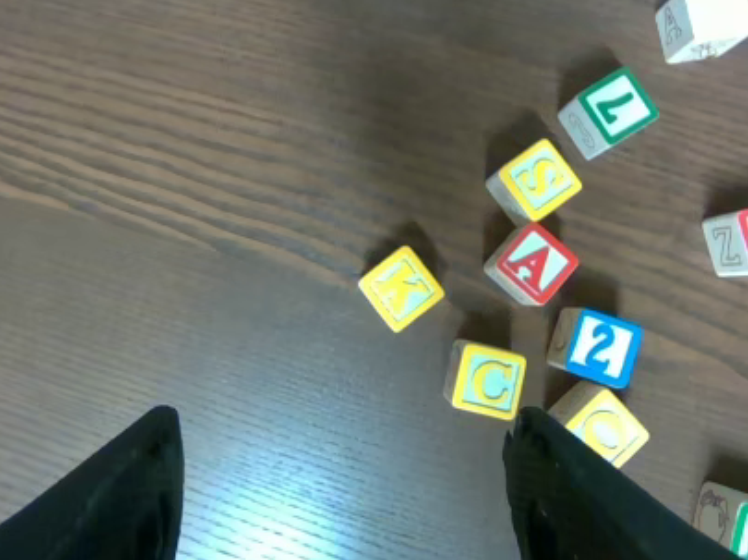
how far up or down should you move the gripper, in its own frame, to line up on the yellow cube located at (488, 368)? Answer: Down by 10.6 cm.
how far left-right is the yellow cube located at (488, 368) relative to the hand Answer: Right by 6.9 cm.
